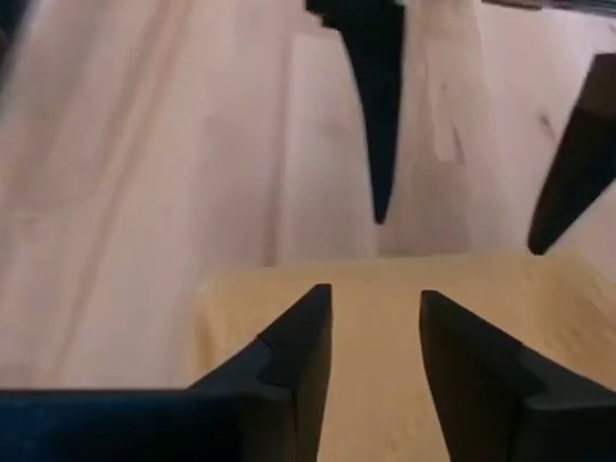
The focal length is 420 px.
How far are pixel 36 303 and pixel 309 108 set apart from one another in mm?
161

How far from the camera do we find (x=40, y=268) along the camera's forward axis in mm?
180

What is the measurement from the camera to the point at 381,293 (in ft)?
0.65

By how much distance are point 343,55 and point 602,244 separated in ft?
0.63

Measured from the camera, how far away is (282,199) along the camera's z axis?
0.21 meters

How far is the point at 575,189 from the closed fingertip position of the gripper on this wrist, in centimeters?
7.8

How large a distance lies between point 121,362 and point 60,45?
0.17 metres

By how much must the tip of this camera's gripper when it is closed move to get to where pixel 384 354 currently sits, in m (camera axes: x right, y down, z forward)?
(0.017, 0.037, 0.079)

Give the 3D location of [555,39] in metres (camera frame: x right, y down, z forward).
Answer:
(0.188, -0.146, 0.301)

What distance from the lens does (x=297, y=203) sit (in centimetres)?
21.1

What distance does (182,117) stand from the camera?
0.22m

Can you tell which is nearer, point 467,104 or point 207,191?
point 207,191

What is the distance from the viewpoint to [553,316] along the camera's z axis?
0.21 meters

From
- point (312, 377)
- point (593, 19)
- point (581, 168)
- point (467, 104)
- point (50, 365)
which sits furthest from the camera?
point (593, 19)

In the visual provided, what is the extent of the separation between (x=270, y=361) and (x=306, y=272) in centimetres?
13.1

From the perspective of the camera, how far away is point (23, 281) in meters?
0.18

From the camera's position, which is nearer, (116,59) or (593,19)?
(116,59)

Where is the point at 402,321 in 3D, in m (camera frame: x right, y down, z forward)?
(0.045, 0.043, 0.194)

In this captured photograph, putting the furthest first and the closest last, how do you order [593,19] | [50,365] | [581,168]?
[593,19] → [50,365] → [581,168]

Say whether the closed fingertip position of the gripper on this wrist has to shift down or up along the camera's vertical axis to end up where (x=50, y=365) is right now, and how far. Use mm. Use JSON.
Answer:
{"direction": "down", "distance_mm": 32}

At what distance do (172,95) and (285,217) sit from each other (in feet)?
0.30

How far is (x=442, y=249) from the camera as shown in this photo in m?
0.21

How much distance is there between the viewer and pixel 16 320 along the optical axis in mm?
170

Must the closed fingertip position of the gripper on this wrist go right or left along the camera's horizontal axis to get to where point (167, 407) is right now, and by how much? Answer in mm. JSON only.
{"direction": "left", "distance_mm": 30}

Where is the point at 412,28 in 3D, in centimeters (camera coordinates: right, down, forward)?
(7.2, -13.8, 27.8)

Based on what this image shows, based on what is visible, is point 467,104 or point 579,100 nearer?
point 579,100

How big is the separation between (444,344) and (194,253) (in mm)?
135
